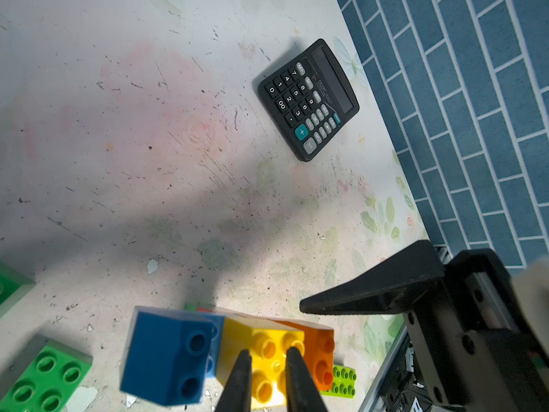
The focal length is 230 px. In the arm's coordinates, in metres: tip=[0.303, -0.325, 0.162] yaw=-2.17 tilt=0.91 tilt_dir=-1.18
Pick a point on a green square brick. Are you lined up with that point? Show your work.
Green square brick: at (47, 383)
Where the gripper would land, going straight down: (257, 346)
Error right in the picture ≈ -0.080 m
Error up in the picture ≈ -0.033 m
Picture right, in the arm's axes = (cos(yaw), sin(yaw)) = (cos(-2.17), sin(-2.17)) = (-0.564, -0.826)
Picture up, in the arm's axes = (-sin(yaw), cos(yaw)) = (0.826, -0.564)
Move = error right × picture right + error up × picture up = -0.080 × (-0.564, -0.826) + (-0.033) × (0.826, -0.564) = (0.018, 0.085) m
Goal = tip + move = (0.303, -0.325) + (0.018, 0.085) = (0.321, -0.240) m
Distance to move = √(0.018² + 0.085²) = 0.087 m
Lined up (within 0.02 m)? 0.087 ≥ 0.02, so no
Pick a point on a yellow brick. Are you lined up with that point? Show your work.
Yellow brick: at (264, 336)
Where the gripper would land, going straight down: (257, 346)
Error right in the picture ≈ 0.004 m
Error up in the picture ≈ 0.004 m
Picture right, in the arm's axes = (cos(yaw), sin(yaw)) = (cos(-2.17), sin(-2.17)) = (-0.564, -0.826)
Picture up, in the arm's axes = (-sin(yaw), cos(yaw)) = (0.826, -0.564)
Move = error right × picture right + error up × picture up = 0.004 × (-0.564, -0.826) + 0.004 × (0.826, -0.564) = (0.001, -0.006) m
Goal = tip + move = (0.303, -0.325) + (0.001, -0.006) = (0.304, -0.331) m
Distance to move = √(0.001² + (-0.006)²) = 0.006 m
Lined up (within 0.02 m)? 0.006 < 0.02, so yes
